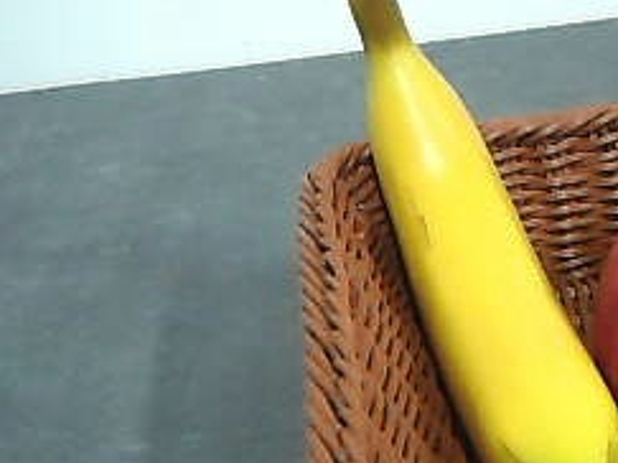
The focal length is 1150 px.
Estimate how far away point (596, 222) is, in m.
0.40
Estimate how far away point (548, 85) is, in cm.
61.9
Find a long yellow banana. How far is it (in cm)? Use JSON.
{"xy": [537, 410], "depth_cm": 27.5}
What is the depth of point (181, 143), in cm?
60.9
